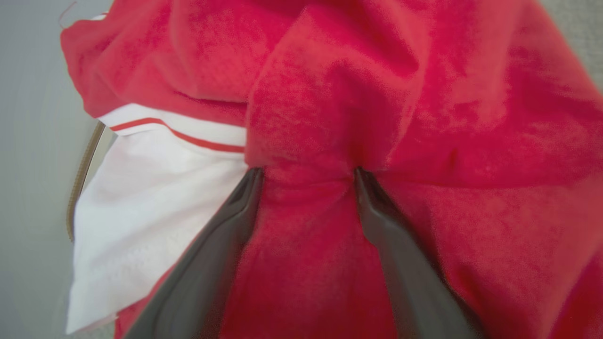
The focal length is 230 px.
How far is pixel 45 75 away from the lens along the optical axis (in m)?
0.331

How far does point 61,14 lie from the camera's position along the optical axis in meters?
0.336
